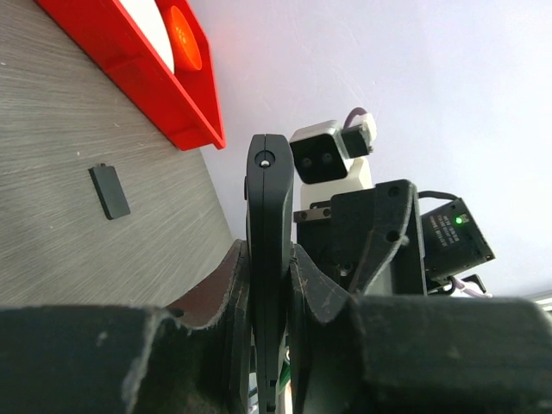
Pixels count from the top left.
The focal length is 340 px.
### From where this photo was taken, how far away is the spot at (404, 243), in centimeters?
The spot at (404, 243) sits about 21 cm away.

### From where this photo was taken, how far away is the spot at (67, 266), in centimeters?
The spot at (67, 266) sits about 28 cm away.

### From where this photo was taken, how far away is the spot at (482, 16), in centimeters?
The spot at (482, 16) sits about 64 cm away.

### From where this photo was taken, how far away is the spot at (273, 329), in centimeters?
The spot at (273, 329) sits about 11 cm away.

